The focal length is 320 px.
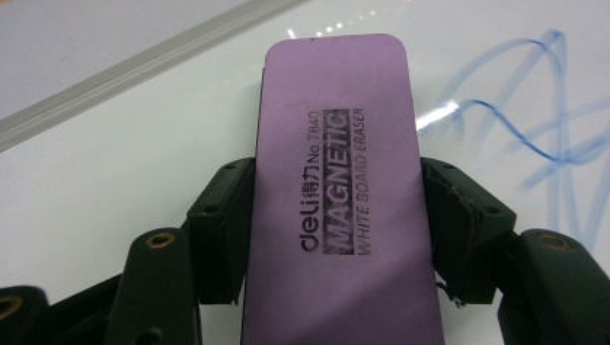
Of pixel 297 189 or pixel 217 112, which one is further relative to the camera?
pixel 217 112

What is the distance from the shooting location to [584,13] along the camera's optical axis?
14.2cm

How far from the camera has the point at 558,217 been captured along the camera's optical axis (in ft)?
0.363

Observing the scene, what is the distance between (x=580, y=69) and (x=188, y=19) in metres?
0.192

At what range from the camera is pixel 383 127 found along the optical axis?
9.2cm

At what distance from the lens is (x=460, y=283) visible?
0.227 ft

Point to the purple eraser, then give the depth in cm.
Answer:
(339, 194), 8.5 cm

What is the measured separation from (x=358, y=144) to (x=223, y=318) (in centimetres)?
7.4

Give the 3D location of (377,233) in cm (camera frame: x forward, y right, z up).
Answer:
(8.0, 1.8, -1.6)

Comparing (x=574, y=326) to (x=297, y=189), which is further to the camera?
(x=297, y=189)

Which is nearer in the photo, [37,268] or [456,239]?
[456,239]

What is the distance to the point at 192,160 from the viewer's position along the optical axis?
0.442ft

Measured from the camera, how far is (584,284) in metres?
0.051

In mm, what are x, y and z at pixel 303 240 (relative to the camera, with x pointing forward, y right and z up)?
(80, 0, -17)

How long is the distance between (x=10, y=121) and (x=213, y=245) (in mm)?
154

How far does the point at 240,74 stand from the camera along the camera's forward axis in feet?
0.488

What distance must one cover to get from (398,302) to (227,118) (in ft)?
0.336

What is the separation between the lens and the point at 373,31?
0.494 ft
